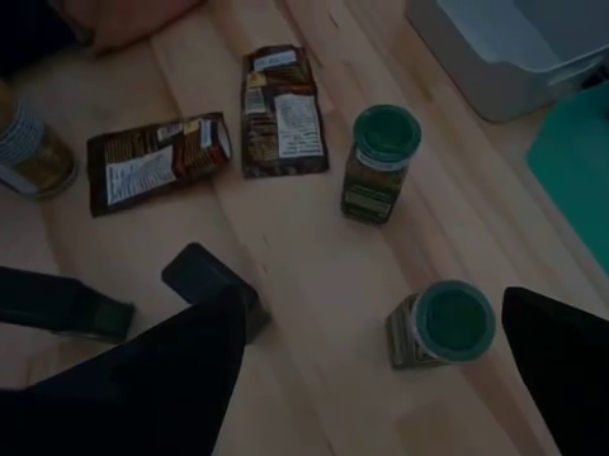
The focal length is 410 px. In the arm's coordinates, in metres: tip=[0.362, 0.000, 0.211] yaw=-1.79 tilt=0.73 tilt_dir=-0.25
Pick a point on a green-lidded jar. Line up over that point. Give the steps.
Green-lidded jar: at (386, 126)
Going straight down, the gripper lands at: (349, 359)
Error right in the image ≈ 0.020 m
Error up in the image ≈ 0.140 m
Image right, in the arm's axes = (cos(yaw), sin(yaw)) = (cos(-1.79), sin(-1.79)) = (-0.217, -0.976)
Image up, in the arm's axes = (-sin(yaw), cos(yaw)) = (0.976, -0.217)
Move = error right × image right + error up × image up = 0.020 × (-0.217, -0.976) + 0.140 × (0.976, -0.217) = (0.132, -0.050) m
New position = tip + move = (0.362, 0.000) + (0.132, -0.050) = (0.494, -0.050) m
Distance to move = √(0.132² + (-0.050)²) = 0.141 m
Lined up before the move (within 0.02 m)? 0.141 ≥ 0.02, so no
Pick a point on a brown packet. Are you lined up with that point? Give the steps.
Brown packet: at (284, 151)
Going straight down, the gripper lands at: (349, 359)
Error right in the image ≈ -0.059 m
Error up in the image ≈ 0.181 m
Image right, in the arm's axes = (cos(yaw), sin(yaw)) = (cos(-1.79), sin(-1.79)) = (-0.217, -0.976)
Image up, in the arm's axes = (-sin(yaw), cos(yaw)) = (0.976, -0.217)
Move = error right × image right + error up × image up = -0.059 × (-0.217, -0.976) + 0.181 × (0.976, -0.217) = (0.189, 0.018) m
New position = tip + move = (0.362, 0.000) + (0.189, 0.018) = (0.551, 0.018) m
Distance to move = √(0.189² + 0.018²) = 0.190 m
Lined up (within 0.02 m)? 0.190 ≥ 0.02, so no
